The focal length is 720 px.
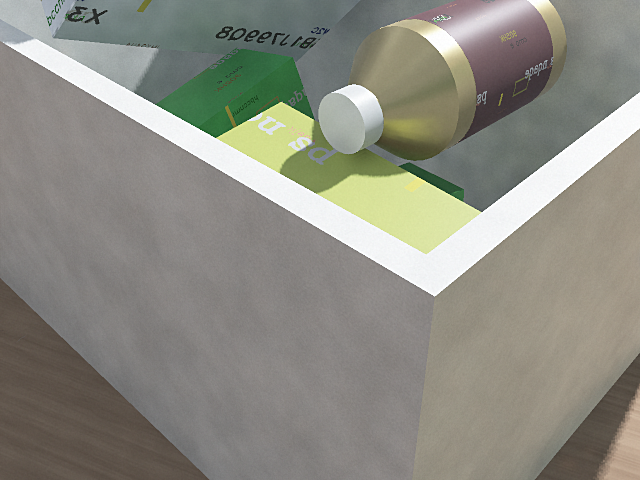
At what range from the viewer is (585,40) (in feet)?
1.420

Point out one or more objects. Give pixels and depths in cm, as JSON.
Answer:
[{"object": "bottle", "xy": [445, 76], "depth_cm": 33.7}]

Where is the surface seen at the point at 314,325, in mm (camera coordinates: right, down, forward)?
(-2, 28, 237)

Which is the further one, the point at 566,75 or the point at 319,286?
the point at 566,75

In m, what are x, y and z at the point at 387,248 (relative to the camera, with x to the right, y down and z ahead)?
(0.019, 0.002, 0.202)

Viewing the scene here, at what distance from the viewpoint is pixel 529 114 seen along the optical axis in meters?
0.485

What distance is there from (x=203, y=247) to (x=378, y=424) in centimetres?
9.1

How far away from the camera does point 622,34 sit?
0.415 meters

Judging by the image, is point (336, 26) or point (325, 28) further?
point (336, 26)

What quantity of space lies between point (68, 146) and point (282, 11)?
0.220 metres

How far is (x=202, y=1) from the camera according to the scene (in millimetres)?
441

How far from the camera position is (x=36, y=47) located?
1.016 ft

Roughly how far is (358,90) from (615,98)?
7.56 inches

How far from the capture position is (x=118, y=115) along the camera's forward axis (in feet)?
0.877

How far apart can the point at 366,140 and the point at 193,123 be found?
0.145 metres

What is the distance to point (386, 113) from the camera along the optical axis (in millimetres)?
338

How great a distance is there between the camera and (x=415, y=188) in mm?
328

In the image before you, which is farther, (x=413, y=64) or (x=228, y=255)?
(x=413, y=64)
